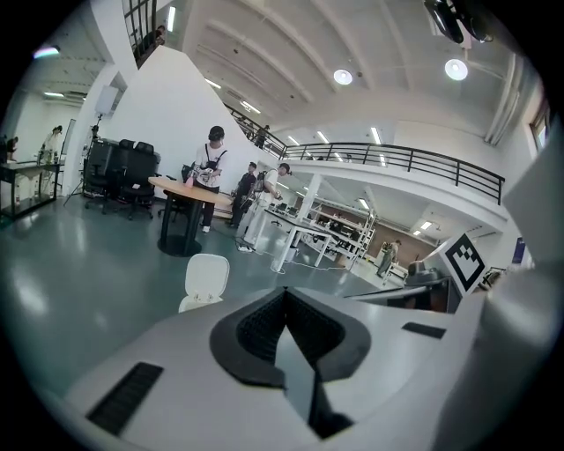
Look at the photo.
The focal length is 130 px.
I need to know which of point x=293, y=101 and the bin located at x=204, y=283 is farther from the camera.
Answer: Point x=293, y=101.
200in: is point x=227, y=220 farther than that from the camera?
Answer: No.
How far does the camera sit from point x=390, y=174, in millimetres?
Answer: ~2594mm.
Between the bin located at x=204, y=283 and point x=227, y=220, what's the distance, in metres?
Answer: ~3.02m.
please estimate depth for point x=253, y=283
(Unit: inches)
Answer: ~55in.
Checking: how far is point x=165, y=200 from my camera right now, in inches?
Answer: ~98in.
